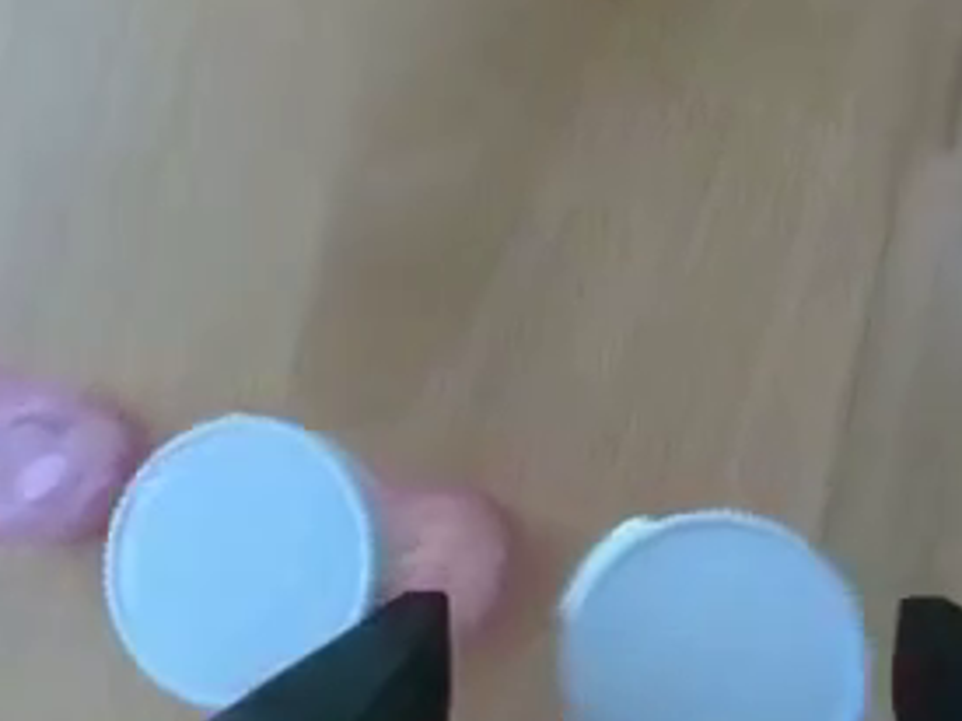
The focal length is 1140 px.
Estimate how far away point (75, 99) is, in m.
0.170
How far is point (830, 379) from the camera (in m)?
0.157
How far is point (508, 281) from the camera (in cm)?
16.2
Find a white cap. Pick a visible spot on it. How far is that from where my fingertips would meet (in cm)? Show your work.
Where the fingertips would meet: at (696, 652), depth ≈ 11.0 cm
White cap: at (246, 547), depth ≈ 10.2 cm
Forward = object depth - fingertip depth = 10.2 - 11.0 = -0.8 cm
Right of the fingertips ≈ -4.1 cm
Down from the fingertips ≈ -1.1 cm
Total distance = sqrt(forward^2 + right^2 + down^2) = sqrt((-0.8)^2 + (-4.1)^2 + (-1.1)^2) = 4.3 cm
